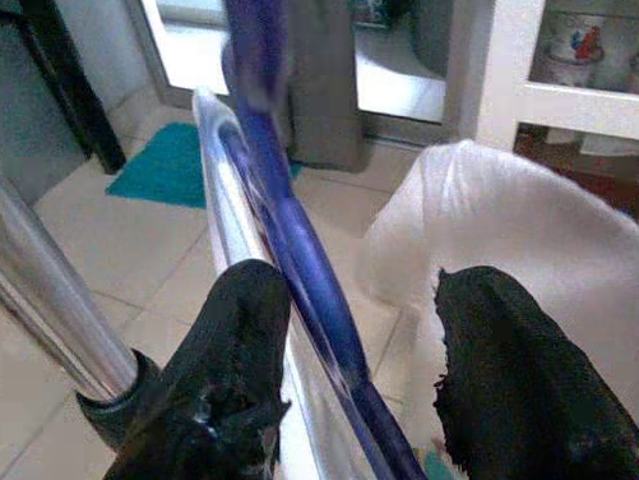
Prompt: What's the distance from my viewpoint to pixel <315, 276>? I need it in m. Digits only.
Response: 0.099

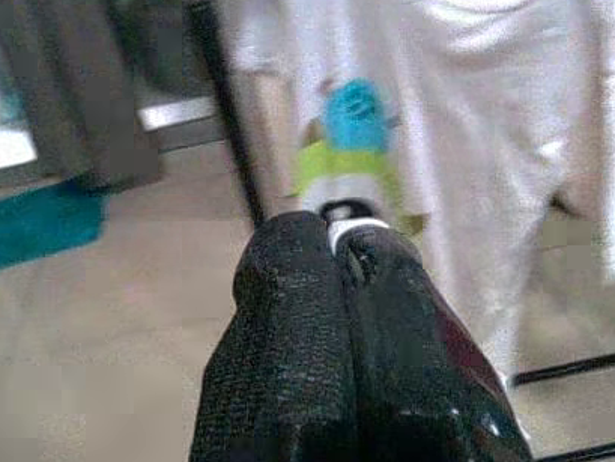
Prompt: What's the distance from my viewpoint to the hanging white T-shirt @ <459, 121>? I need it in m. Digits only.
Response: 0.559

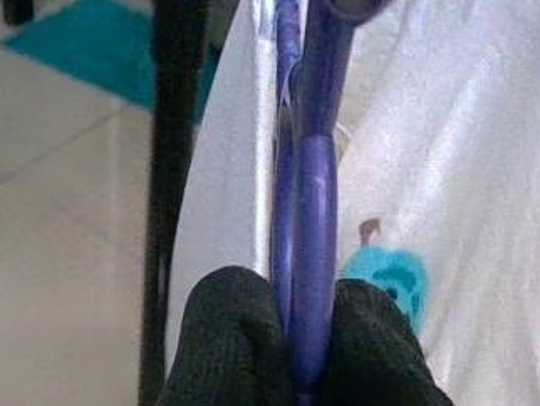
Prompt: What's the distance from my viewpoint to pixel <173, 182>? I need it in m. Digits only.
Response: 0.378

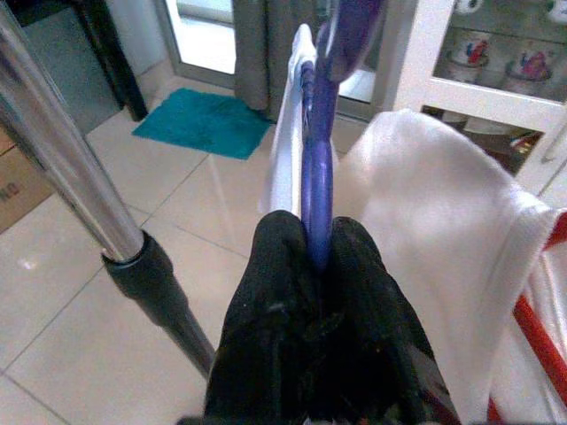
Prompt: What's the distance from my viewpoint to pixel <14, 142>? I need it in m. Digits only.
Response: 0.119

